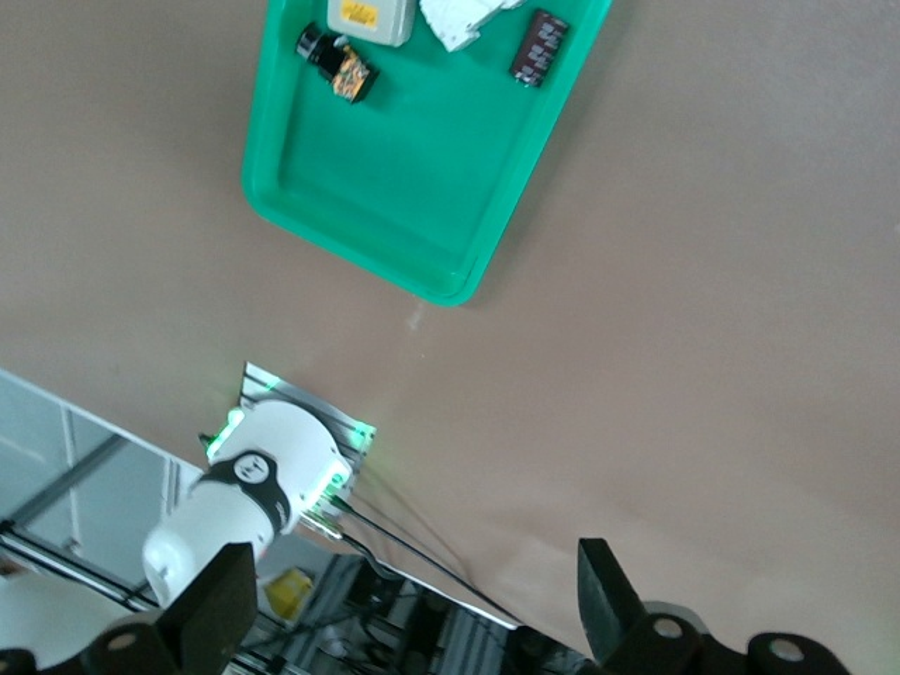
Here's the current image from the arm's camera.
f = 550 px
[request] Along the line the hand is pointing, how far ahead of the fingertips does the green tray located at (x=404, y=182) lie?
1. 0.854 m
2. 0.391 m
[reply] 2. 0.391 m
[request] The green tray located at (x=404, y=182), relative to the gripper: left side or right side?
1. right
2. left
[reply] 2. left
